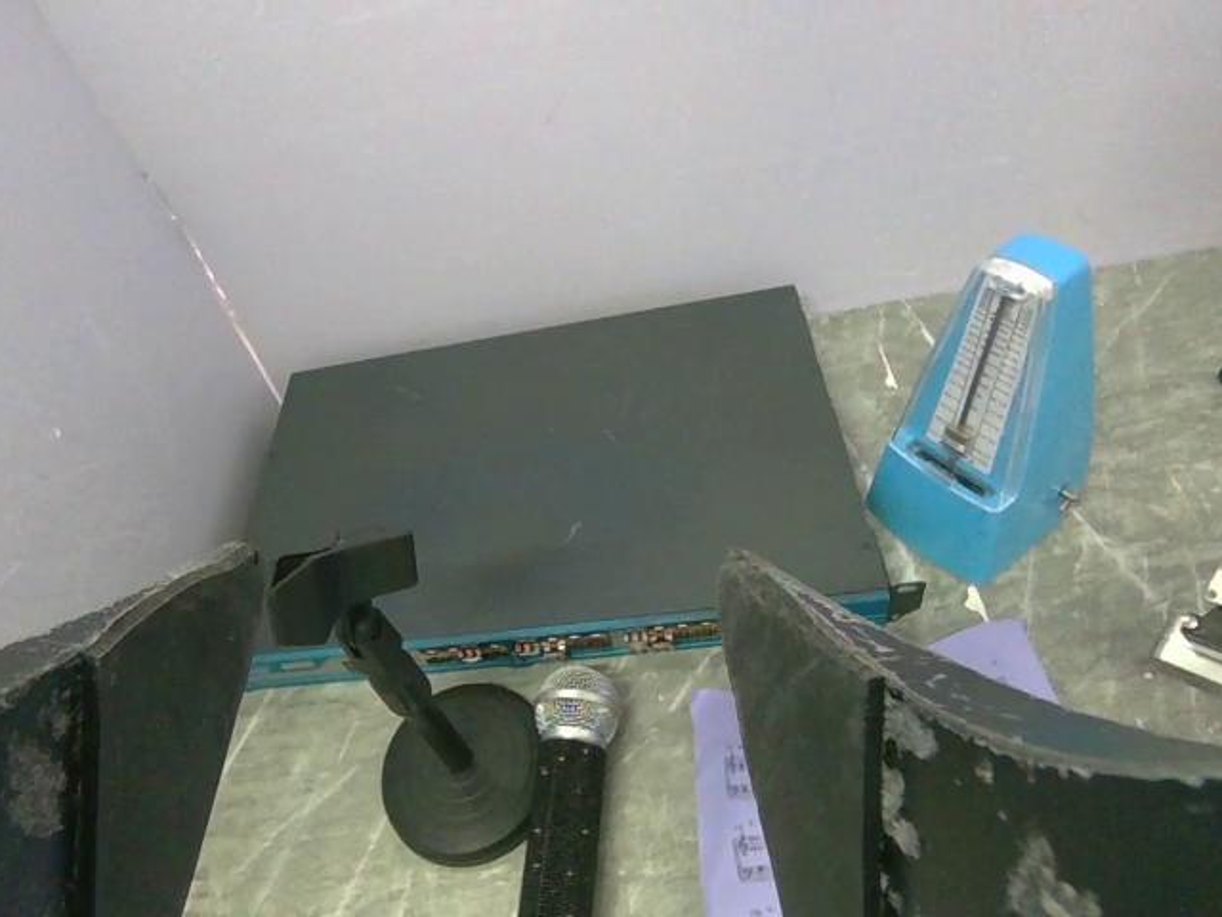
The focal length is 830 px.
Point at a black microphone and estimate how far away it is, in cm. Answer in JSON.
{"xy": [575, 702], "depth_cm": 47.2}
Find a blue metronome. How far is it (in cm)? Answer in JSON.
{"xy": [986, 457], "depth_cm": 46.6}
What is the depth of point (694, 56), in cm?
55.8
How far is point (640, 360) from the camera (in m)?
0.646
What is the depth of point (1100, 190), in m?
0.611
